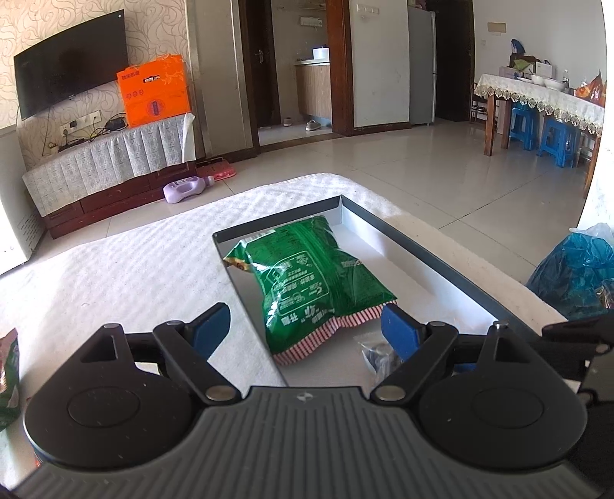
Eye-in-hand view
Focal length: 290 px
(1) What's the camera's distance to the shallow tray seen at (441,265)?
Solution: 234 mm.
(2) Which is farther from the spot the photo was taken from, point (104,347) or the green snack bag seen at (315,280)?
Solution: The green snack bag seen at (315,280).
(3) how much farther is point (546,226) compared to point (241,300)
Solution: 912 mm.
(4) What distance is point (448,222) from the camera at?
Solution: 1246 mm.
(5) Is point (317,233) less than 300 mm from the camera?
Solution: Yes.
